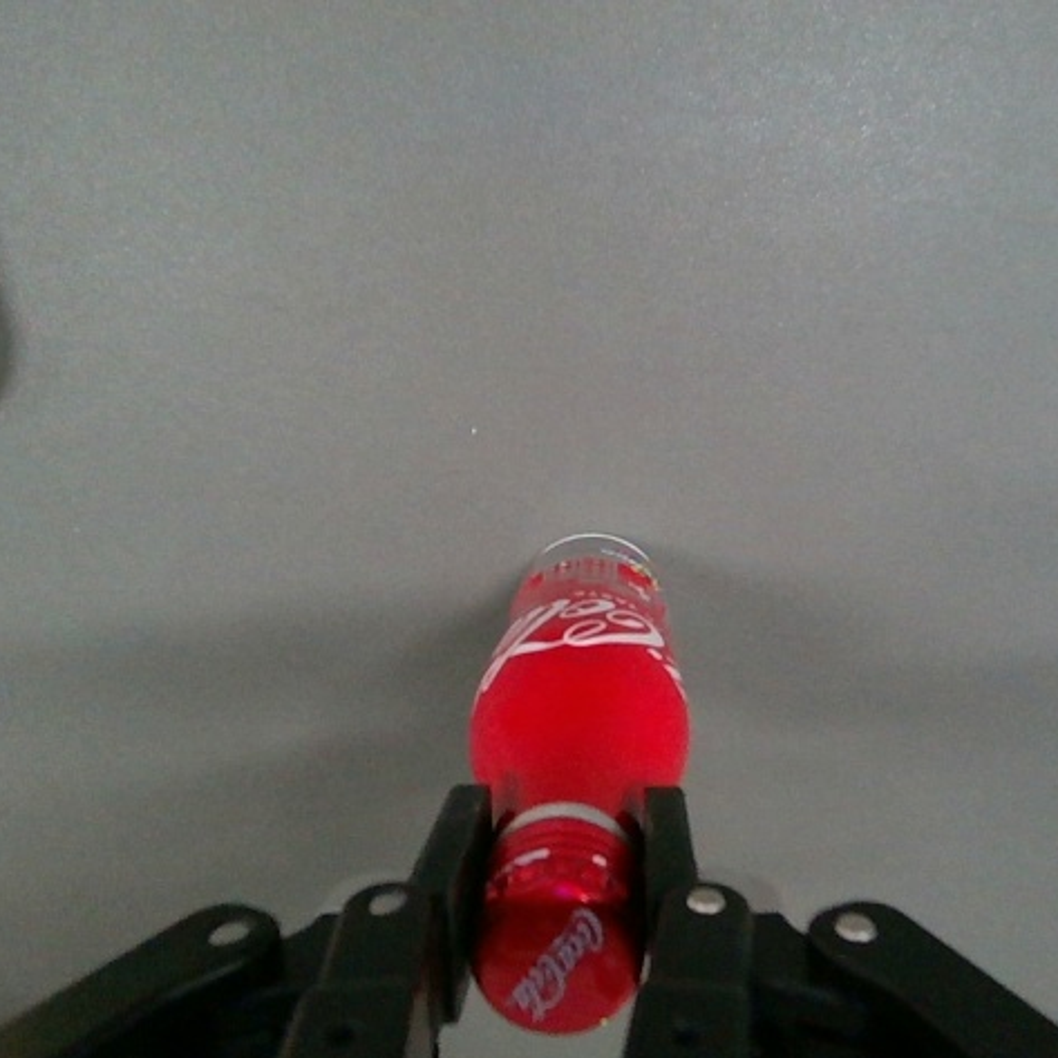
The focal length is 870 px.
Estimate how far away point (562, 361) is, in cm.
28.5
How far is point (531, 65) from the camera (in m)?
0.265
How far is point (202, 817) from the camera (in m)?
0.315
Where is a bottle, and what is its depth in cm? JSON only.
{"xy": [582, 710], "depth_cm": 17.0}
